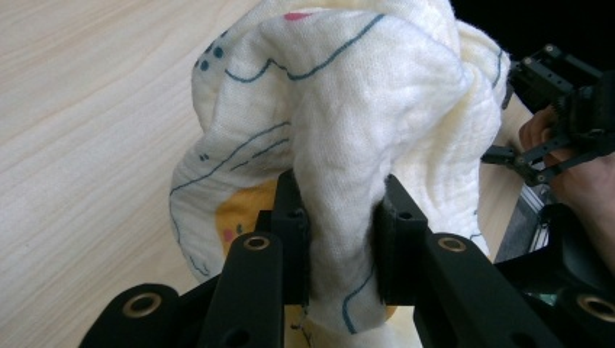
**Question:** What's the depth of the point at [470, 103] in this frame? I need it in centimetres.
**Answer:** The point at [470, 103] appears at a camera distance of 9.6 centimetres.

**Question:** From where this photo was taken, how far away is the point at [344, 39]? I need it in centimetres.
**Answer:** Relative to the camera, the point at [344, 39] sits at a depth of 7.5 centimetres.

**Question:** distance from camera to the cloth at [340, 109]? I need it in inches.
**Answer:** From the viewpoint of this photo, the cloth at [340, 109] is 3.0 inches away.

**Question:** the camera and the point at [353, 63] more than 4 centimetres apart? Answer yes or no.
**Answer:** yes

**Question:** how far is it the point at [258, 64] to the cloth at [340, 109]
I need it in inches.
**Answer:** The vector from the point at [258, 64] to the cloth at [340, 109] has a length of 1.1 inches.

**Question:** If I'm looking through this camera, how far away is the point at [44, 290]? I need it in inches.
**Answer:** The point at [44, 290] has a depth from the camera of 7.0 inches.

